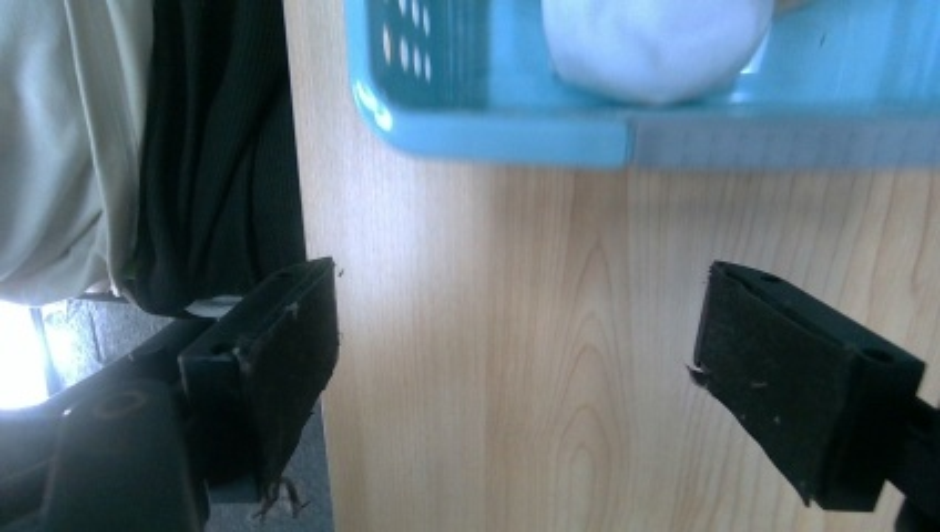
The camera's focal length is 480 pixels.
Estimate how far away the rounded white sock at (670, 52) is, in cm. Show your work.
Real size ≈ 6.8 cm
Endpoints: (550, 52), (754, 52)
Size in the image = 754 - 550 = 204 px
Depth = focal length · real size / size in the image = 480 · 6.8 / 204 = 16.0 cm
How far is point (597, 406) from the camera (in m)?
0.223
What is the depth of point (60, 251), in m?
0.256
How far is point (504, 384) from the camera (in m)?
0.223
